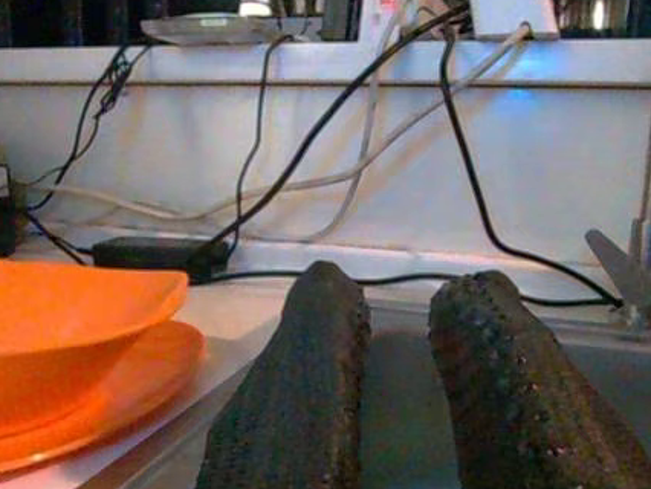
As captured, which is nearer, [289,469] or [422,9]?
[289,469]

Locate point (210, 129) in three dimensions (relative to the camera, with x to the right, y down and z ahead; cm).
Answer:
(-12.1, -12.1, 64.9)

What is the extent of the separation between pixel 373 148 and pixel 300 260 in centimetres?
15.1

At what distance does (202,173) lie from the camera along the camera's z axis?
2.163 ft

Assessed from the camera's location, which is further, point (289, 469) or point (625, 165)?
point (625, 165)

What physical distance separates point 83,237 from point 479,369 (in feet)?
2.278

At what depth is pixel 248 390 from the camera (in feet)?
0.239

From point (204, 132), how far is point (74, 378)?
1.365 feet

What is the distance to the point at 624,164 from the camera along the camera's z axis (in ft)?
1.677

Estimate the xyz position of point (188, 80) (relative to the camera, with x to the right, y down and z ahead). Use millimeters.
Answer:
(-141, -170, 639)

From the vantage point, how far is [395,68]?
553mm

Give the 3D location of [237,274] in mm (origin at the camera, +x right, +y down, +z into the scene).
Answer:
(-87, 30, 616)

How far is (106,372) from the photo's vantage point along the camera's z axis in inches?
11.67

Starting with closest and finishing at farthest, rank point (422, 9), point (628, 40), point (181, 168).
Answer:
1. point (628, 40)
2. point (422, 9)
3. point (181, 168)

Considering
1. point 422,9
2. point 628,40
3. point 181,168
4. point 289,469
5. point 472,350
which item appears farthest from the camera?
point 181,168

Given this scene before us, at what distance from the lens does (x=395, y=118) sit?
569 millimetres

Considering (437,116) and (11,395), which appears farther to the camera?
(437,116)

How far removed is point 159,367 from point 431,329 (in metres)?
0.288

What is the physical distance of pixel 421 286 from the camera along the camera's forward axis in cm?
58.3

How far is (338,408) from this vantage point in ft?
0.222

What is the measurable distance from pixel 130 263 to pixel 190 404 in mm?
311

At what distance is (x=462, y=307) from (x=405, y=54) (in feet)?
1.627

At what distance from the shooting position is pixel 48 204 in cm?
73.0
